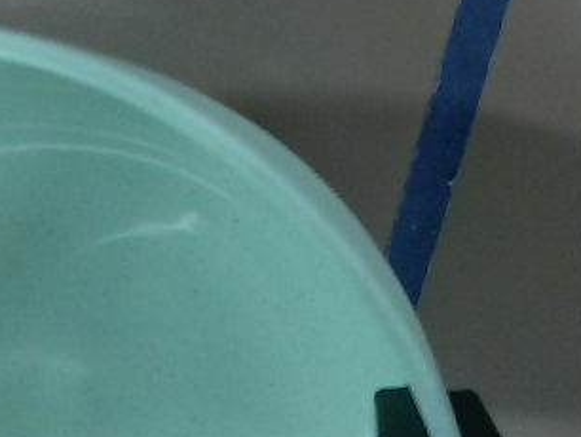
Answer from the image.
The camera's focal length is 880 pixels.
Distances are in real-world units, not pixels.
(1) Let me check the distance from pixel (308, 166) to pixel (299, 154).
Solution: 3mm.
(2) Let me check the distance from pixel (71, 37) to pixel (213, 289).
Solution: 61mm.
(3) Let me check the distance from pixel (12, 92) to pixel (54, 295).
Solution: 42mm.
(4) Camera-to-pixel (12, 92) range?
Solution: 164mm.
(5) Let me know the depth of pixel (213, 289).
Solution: 176mm.
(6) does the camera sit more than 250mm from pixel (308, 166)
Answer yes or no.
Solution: No.
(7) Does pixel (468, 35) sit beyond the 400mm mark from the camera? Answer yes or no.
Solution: No.
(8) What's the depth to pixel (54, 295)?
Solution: 181mm.
